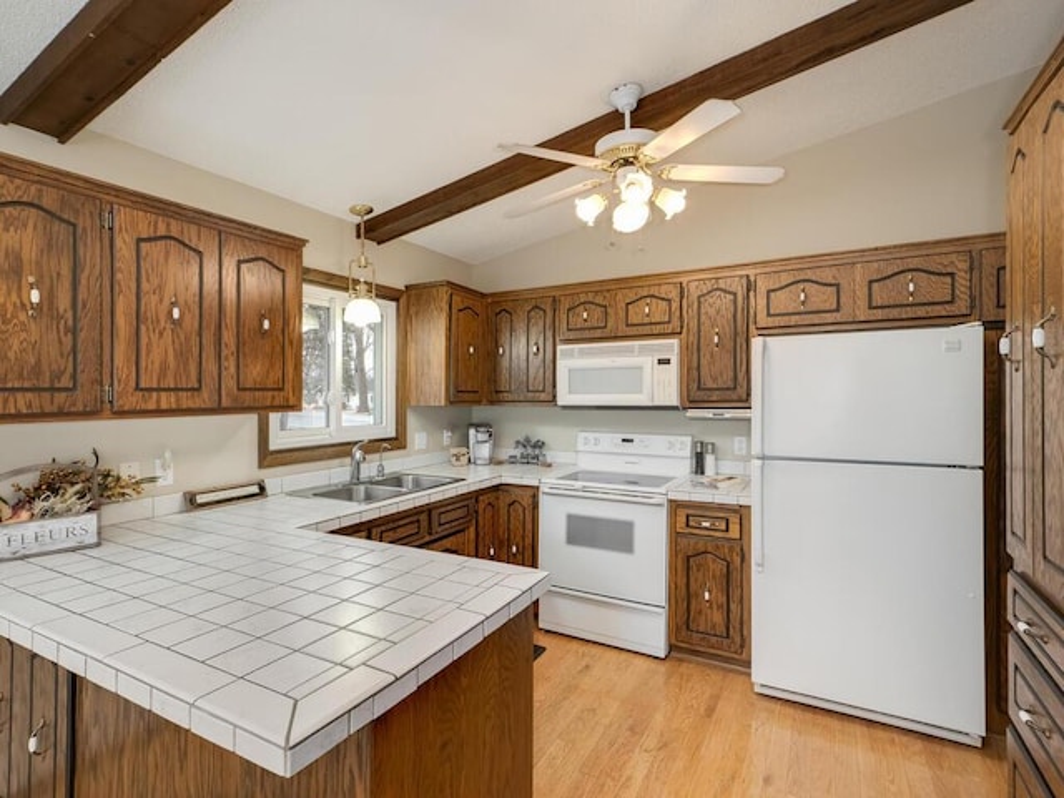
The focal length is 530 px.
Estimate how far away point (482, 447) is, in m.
3.79
